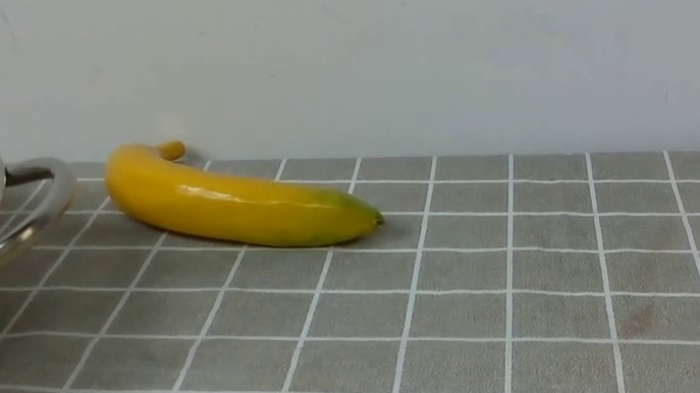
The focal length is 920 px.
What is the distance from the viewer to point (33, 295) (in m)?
0.49

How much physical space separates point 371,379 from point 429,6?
243mm

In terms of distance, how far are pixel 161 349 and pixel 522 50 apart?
10.75 inches

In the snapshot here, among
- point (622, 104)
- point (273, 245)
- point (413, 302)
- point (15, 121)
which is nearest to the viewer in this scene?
point (413, 302)

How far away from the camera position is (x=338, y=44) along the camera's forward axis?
566 millimetres

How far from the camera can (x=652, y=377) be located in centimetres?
37.8

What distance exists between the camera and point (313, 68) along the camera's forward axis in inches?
22.68

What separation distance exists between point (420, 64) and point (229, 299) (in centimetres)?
19.3

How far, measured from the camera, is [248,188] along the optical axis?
49.9 centimetres

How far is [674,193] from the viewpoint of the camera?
0.52 m

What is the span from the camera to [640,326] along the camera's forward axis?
410 mm

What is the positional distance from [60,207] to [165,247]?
0.394 ft

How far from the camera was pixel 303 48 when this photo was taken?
571mm

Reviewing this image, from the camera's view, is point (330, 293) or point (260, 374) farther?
point (330, 293)

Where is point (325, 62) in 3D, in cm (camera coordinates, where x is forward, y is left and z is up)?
(57.3, 1.4, 8.1)

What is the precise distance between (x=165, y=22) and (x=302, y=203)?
0.519ft

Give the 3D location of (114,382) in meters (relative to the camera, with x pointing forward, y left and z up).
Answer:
(0.419, 0.104, -0.083)

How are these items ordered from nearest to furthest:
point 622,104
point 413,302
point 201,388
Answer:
point 201,388 → point 413,302 → point 622,104

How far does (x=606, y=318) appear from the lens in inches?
16.47

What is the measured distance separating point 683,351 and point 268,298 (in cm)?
20.1

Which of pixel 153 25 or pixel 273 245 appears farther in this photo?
pixel 153 25

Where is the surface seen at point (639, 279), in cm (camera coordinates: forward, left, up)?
(44.5, -14.3, -4.1)

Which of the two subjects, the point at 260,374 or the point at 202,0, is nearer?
the point at 260,374
